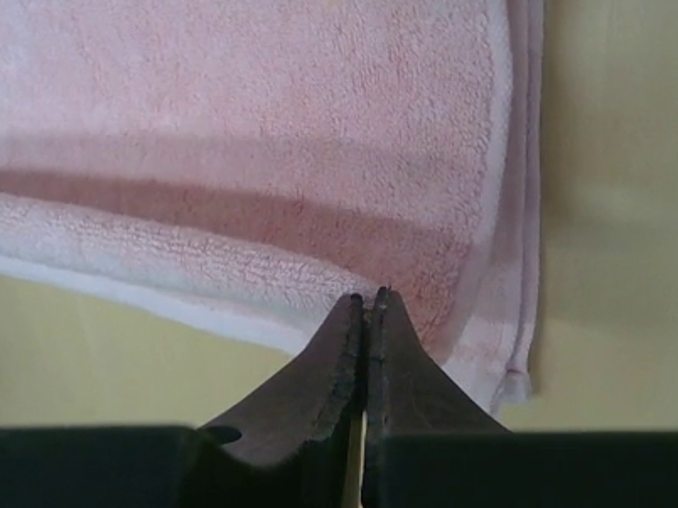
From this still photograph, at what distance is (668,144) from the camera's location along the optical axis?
6.36 inches

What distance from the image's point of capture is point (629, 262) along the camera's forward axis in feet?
0.59

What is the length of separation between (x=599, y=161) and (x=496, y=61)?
0.04 m

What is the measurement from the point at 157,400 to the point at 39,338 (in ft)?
0.27

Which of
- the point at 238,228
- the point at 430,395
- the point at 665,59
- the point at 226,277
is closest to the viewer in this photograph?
the point at 430,395

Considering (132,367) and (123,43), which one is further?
(132,367)

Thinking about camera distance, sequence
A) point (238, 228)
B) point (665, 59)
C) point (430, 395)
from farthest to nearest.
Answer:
1. point (238, 228)
2. point (665, 59)
3. point (430, 395)

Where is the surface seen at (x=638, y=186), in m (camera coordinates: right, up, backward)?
(0.080, 0.018, -0.170)

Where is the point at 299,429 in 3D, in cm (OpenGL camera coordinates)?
(-0.4, -2.0, -7.7)

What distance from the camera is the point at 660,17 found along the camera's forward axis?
0.492 ft

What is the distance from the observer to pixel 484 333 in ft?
0.68

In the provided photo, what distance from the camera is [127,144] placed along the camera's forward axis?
0.25 meters

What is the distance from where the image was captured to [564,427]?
21.7 centimetres

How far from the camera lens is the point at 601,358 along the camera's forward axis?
19.9 cm

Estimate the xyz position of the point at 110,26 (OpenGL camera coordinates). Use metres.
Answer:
(-0.075, 0.075, -0.223)

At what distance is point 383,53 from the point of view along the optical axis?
172mm

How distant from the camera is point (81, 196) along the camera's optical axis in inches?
10.68

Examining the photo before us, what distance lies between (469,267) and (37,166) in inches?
7.69

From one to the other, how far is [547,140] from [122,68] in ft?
0.47

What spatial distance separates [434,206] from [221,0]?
85 millimetres

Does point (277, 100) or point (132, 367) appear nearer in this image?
point (277, 100)

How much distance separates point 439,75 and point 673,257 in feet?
0.26

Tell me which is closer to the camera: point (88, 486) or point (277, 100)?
point (88, 486)
